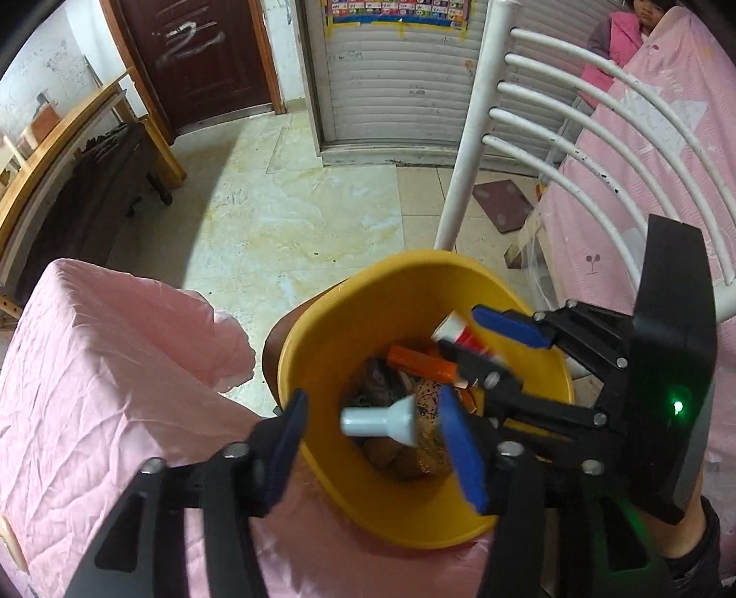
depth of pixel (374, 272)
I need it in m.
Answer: about 0.250 metres
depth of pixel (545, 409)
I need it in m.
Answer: about 0.116 metres
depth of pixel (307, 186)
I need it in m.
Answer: about 1.159 metres
